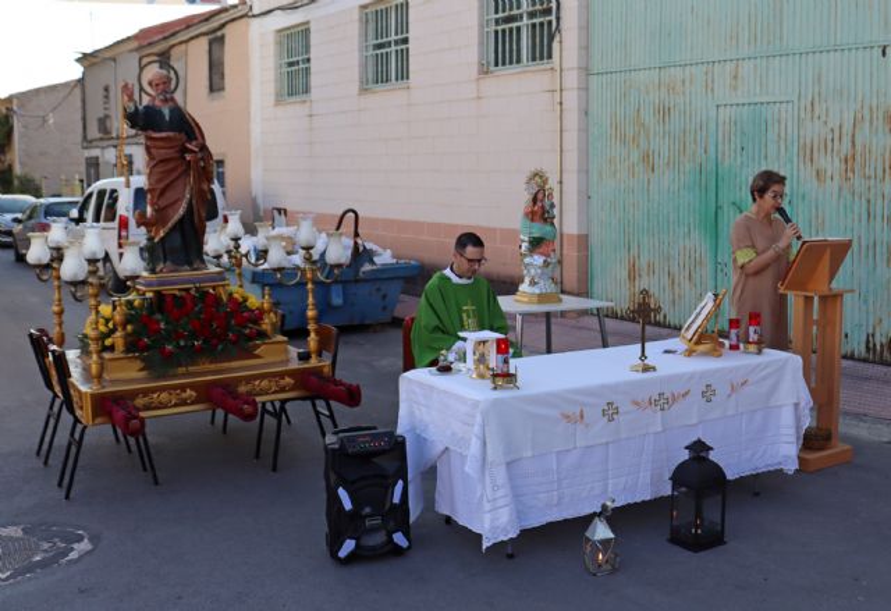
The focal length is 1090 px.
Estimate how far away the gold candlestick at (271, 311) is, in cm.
810.9
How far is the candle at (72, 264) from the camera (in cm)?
721.9
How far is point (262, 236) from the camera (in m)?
9.086
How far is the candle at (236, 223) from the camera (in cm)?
930.1
